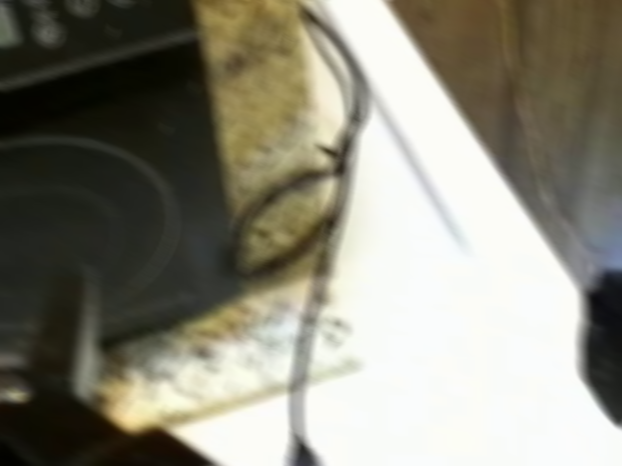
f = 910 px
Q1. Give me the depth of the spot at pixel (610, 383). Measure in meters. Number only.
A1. 0.16

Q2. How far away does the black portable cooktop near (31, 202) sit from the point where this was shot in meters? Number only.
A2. 0.59

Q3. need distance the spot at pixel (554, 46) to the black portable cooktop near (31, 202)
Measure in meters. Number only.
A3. 1.91

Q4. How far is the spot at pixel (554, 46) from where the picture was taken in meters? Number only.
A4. 2.30

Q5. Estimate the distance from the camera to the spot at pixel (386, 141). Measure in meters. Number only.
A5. 1.04

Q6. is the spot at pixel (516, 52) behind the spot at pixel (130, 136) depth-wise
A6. Yes

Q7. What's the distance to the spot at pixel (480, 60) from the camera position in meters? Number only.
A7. 2.25

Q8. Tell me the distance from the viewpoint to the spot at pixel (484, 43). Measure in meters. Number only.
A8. 2.21

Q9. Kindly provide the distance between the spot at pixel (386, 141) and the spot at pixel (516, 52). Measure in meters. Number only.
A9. 1.33

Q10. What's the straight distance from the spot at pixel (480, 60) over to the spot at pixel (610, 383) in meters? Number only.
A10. 2.16

